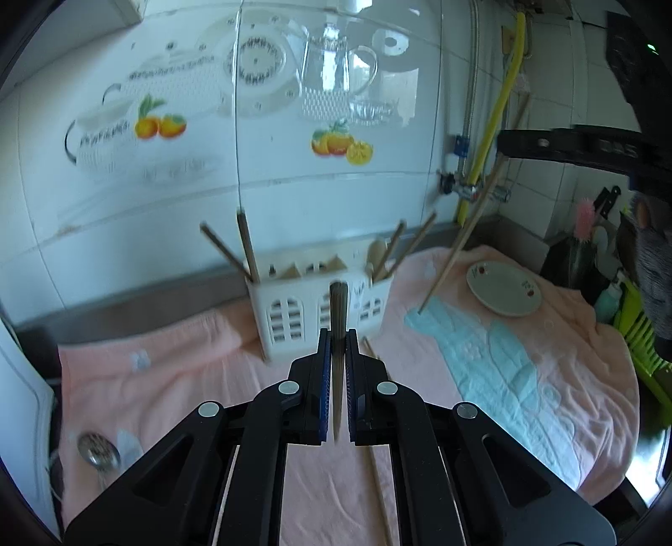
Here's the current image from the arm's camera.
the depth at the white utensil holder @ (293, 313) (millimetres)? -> Around 303 millimeters
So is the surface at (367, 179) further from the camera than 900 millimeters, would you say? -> No
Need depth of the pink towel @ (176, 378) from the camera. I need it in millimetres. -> Around 291 millimeters
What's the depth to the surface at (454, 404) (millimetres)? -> Around 295 millimeters
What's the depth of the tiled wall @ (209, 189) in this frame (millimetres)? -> Around 281 millimeters
